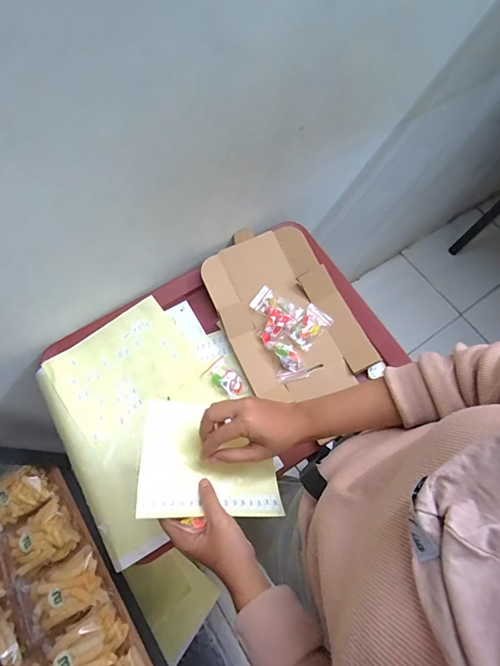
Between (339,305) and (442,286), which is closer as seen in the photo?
(339,305)

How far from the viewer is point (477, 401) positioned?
33.9cm

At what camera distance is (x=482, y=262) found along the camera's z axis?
1.481 meters

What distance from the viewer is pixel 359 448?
39.2cm

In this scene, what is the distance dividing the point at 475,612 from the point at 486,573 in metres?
0.019

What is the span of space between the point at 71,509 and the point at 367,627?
0.659 meters

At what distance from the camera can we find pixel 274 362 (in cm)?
60.6

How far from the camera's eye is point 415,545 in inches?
7.95

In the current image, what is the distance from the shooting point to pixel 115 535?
521 mm

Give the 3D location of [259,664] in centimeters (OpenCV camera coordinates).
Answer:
(0.8, 29.2, 32.3)

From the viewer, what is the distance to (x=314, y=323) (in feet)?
1.995

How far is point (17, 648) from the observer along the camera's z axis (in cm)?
59.6

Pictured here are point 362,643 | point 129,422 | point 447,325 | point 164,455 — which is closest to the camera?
point 362,643

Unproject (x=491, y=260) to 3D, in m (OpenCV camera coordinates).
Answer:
(0.973, -0.291, 1.479)

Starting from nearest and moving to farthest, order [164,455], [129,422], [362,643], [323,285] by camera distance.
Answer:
[362,643] < [164,455] < [129,422] < [323,285]

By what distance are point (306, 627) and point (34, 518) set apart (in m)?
0.532

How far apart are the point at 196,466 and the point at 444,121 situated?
45.48 inches

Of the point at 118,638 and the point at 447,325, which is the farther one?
the point at 447,325

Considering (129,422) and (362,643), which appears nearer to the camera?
(362,643)

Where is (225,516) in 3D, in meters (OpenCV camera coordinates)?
(-0.026, 0.193, 0.386)

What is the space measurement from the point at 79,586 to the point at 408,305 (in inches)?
53.85

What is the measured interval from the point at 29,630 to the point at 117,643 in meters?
0.154

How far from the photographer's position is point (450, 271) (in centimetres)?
147.7
